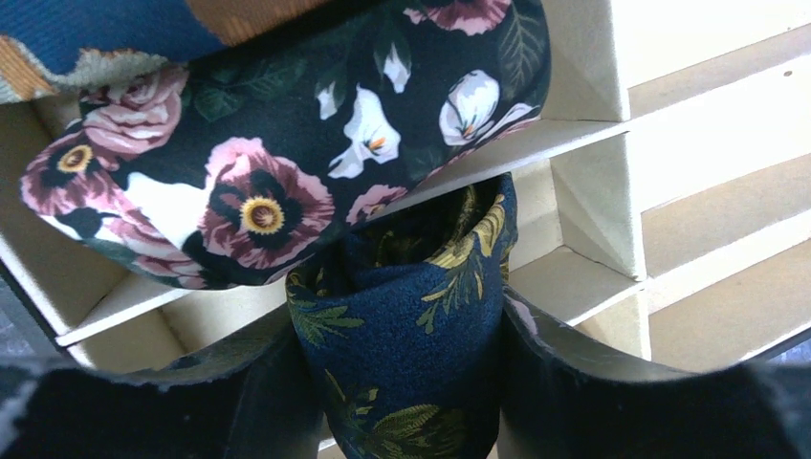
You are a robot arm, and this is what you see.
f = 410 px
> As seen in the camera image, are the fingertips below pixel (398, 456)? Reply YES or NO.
NO.
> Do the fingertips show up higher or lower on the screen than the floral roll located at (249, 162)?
Lower.
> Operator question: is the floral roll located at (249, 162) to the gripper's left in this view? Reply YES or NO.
YES.
